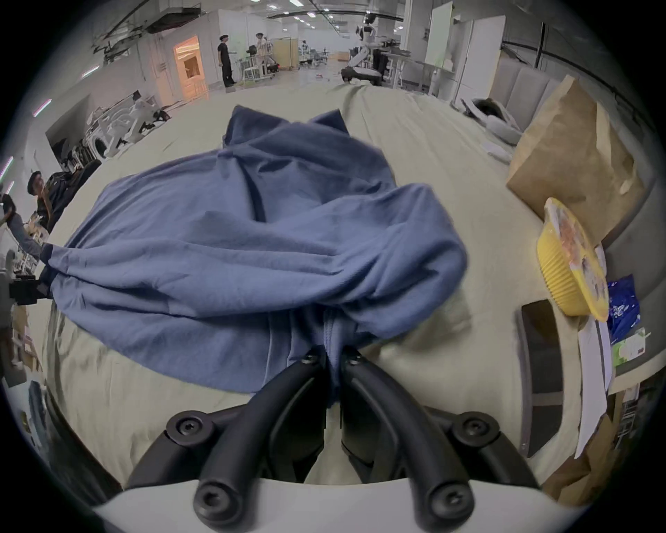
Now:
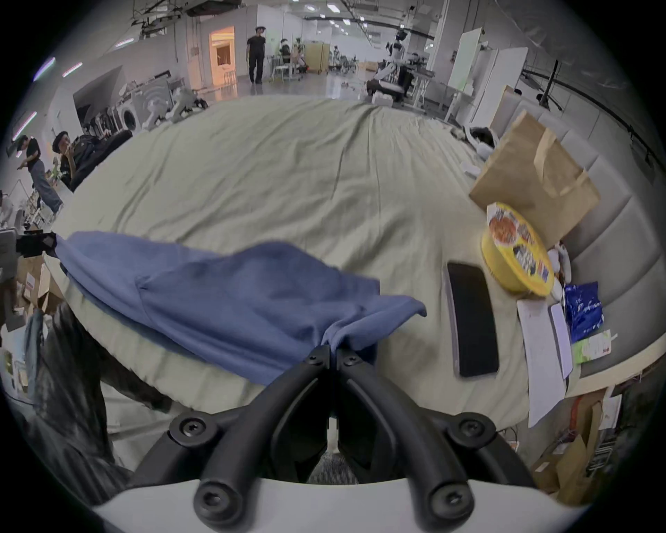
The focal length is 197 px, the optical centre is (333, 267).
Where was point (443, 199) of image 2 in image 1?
[485, 194]
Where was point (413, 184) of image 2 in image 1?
[444, 177]
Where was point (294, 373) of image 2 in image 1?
on the gripper
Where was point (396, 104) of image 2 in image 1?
[375, 89]
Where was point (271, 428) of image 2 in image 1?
on the gripper
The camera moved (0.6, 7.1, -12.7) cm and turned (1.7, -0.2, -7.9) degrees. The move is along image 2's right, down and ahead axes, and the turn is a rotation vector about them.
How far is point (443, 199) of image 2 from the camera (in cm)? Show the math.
Match in image 1: (485, 194)
Lens distortion: too large to triangulate
Estimated depth ~ 34.1 cm
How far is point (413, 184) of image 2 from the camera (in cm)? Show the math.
Match in image 1: (444, 177)
Lens distortion: too large to triangulate
Estimated depth ~ 35.1 cm
